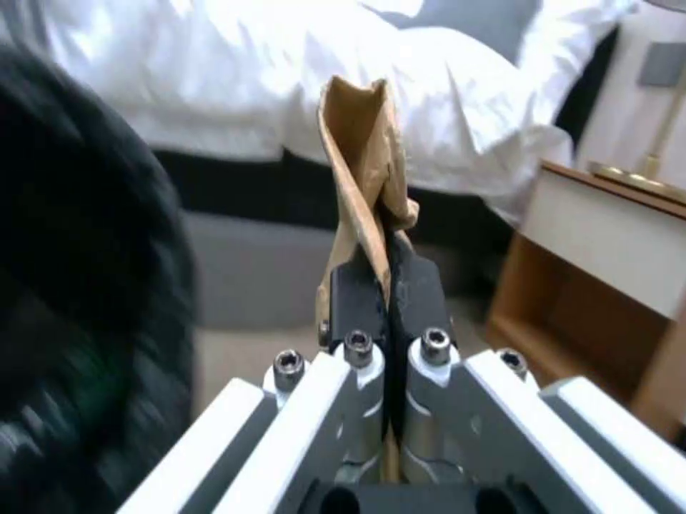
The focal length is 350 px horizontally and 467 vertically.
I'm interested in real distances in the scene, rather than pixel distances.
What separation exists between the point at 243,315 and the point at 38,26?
0.480 m

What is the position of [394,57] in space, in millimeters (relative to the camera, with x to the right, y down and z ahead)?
(114, -326, 752)

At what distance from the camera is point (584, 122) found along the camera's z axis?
1202 millimetres

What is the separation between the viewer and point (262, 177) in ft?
2.353

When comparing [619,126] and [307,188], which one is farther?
[619,126]

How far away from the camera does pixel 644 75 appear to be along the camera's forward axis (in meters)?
1.066

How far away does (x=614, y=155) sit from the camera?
1.128 m

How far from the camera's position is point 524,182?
1.060 metres

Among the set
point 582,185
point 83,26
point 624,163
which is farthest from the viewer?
point 624,163

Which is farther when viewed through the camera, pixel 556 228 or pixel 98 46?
pixel 556 228

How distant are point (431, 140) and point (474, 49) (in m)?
0.208

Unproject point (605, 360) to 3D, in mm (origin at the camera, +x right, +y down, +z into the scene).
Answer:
(826, 243, 1084)

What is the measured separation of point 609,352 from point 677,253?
0.448 metres

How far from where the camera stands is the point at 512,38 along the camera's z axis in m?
1.067

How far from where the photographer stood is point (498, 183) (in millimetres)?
936

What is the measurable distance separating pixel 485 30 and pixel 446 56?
0.319m

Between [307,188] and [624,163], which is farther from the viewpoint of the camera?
[624,163]

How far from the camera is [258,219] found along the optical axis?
74.3 centimetres

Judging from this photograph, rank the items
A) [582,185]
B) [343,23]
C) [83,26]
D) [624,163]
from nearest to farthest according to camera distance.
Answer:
[83,26]
[343,23]
[582,185]
[624,163]

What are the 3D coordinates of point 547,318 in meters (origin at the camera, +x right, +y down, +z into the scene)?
(0.716, 0.160, 1.212)

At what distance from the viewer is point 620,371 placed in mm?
1041

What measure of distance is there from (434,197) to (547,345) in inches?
20.28

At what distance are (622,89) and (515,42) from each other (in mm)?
380
